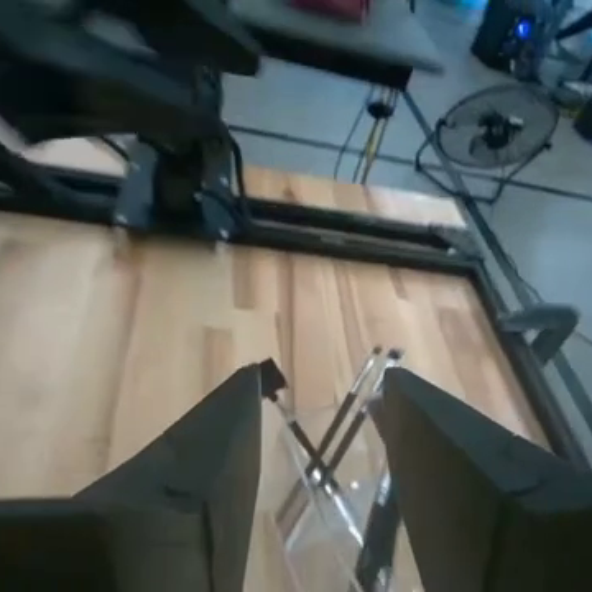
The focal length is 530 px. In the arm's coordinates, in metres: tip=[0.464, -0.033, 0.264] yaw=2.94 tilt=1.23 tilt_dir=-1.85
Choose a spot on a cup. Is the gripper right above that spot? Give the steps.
Cup: pixel (334, 492)
Spot straight below the gripper: below the picture
Error right in the picture ~ 0.096 m
Error up in the picture ~ 0.139 m
Picture right, in the arm's axes = (cos(yaw), sin(yaw)) = (cos(2.94), sin(2.94)) = (-0.980, 0.200)
Picture up, in the arm's axes = (-sin(yaw), cos(yaw)) = (-0.200, -0.980)
Move = error right * picture right + error up * picture up = 0.096 * (-0.980, 0.200) + 0.139 * (-0.200, -0.980) = (-0.122, -0.117) m
Target = tip + move = (0.464, -0.033) + (-0.122, -0.117) = (0.342, -0.150) m
Length of the move = sqrt((-0.122)**2 + (-0.117)**2) = 0.169 m
Lined up (within 0.02 m)? 0.169 >= 0.02, so no
